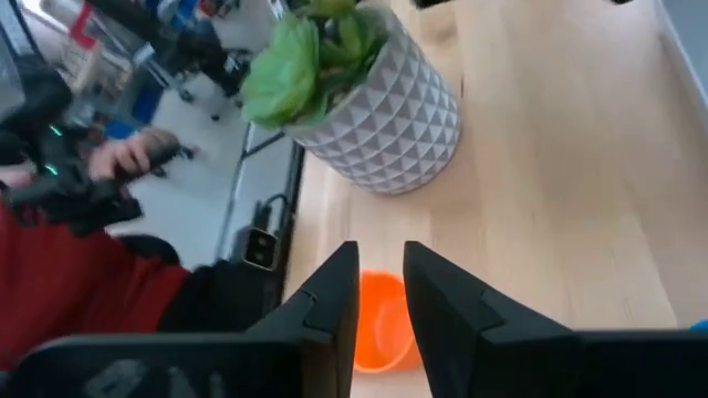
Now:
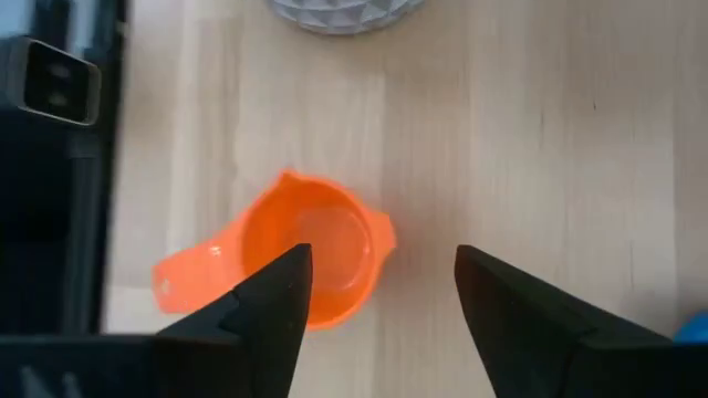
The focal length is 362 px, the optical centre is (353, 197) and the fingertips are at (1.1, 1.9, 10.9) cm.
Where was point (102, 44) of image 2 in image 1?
[282, 226]
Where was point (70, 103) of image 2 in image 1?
[264, 258]
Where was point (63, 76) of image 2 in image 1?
[263, 244]
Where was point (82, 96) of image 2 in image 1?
[271, 254]
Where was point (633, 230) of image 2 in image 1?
[623, 285]
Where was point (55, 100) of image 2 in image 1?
[258, 256]
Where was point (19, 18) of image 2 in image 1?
[249, 219]
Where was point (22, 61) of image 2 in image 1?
[247, 238]
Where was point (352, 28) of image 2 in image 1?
[404, 187]
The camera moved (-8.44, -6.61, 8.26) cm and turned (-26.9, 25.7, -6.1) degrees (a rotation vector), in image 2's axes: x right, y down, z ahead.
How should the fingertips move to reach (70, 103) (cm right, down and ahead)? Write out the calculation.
Same point in image 1: (264, 258)
Lens distortion: small
Corrected for the turn = (264, 258) rotated by (26.9, -25.7, 6.1) degrees = (44, 49)
Disparity in y = 49 - 103 = -54 px
Pixels from centre = 49 - 197 = -148 px
Depth = (focal length * move down - pixels from centre * move ahead) / disparity = (362 * (-6.61) - (-148) * 8.26) / (-54) = (-2392.82 - (-1222.48)) / (-54) = -1170.34 / (-54) = 21.7 cm
Right of the camera ~ -17.2 cm
Down from the camera ~ -5.7 cm
Offset = (right, down, depth) - fingertips = (-17.2, -5.7, 21.7) - (1.1, 1.9, 10.9) = (-18.3, -7.6, 10.8) cm
Between the fingers? no
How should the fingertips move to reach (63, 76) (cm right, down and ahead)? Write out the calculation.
Same point in image 1: (263, 244)
Lens distortion: small
Corrected for the turn = (263, 244) rotated by (26.9, -25.7, 6.1) degrees = (39, 29)
Disparity in y = 29 - 76 = -47 px
Pixels from centre = 29 - 197 = -168 px
Depth = (focal length * move down - pixels from centre * move ahead) / disparity = (362 * (-6.61) - (-168) * 8.26) / (-47) = (-2392.82 - (-1387.68)) / (-47) = -1005.14 / (-47) = 21.4 cm
Right of the camera ~ -17.4 cm
Down from the camera ~ -7.2 cm
Offset = (right, down, depth) - fingertips = (-17.4, -7.2, 21.4) - (1.1, 1.9, 10.9) = (-18.5, -9.1, 10.5) cm
Between the fingers? no
